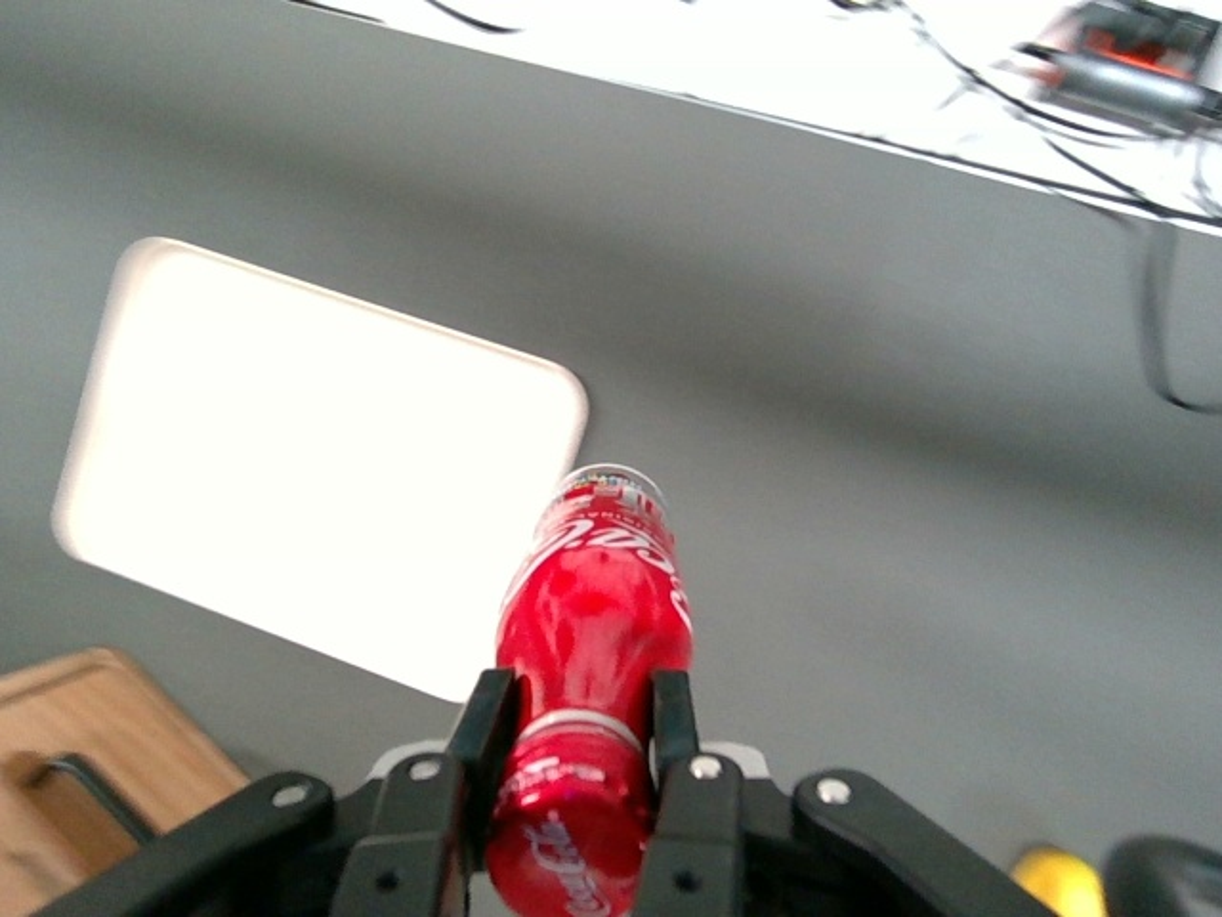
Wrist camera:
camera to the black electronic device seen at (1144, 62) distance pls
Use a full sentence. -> The distance from the camera to the black electronic device seen at (1144, 62) comes out to 50.0 cm.
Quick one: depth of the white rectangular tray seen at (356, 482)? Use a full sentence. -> From the viewpoint of this photo, the white rectangular tray seen at (356, 482) is 56.5 cm away.
